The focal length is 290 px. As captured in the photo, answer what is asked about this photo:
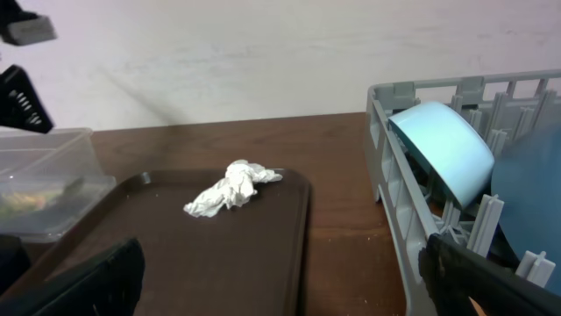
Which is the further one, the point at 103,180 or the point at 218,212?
the point at 103,180

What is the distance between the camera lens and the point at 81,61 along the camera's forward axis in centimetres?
61.2

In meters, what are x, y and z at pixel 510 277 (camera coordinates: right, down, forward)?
(0.053, 0.028, 0.065)

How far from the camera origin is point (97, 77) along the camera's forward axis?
62.6cm

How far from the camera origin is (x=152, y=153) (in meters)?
0.554

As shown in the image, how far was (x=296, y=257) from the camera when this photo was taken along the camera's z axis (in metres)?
0.292

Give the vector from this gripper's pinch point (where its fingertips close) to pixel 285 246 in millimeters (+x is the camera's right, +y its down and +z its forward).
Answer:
(8, 63, 217)

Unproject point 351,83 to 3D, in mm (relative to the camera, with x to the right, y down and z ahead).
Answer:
(147, -145, 566)

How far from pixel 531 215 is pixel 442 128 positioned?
10.6cm

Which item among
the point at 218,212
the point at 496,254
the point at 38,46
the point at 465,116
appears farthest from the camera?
the point at 38,46

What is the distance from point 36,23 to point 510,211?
0.470 metres

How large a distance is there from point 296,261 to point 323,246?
0.118 ft

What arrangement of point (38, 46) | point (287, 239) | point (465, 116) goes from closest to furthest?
point (287, 239), point (465, 116), point (38, 46)

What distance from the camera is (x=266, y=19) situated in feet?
1.723

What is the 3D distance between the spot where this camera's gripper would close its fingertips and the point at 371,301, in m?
0.196

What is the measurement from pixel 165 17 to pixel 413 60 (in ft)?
1.571

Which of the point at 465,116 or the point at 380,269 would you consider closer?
the point at 380,269

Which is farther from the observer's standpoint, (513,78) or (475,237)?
(513,78)

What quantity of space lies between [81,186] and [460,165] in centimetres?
47.1

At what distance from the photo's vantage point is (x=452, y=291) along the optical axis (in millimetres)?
81

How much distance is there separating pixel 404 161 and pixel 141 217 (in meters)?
0.336

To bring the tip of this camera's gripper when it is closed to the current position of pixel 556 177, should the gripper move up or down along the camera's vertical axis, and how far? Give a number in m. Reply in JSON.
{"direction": "up", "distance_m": 0.020}

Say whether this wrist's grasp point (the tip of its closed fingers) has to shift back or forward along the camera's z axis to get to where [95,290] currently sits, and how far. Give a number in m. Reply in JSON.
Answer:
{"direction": "back", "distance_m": 0.023}

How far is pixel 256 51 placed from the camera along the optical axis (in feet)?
1.825

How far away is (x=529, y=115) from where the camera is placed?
376 mm

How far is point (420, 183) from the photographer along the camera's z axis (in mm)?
356

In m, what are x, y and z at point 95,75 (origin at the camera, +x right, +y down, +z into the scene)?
(-0.403, -0.181, 0.625)
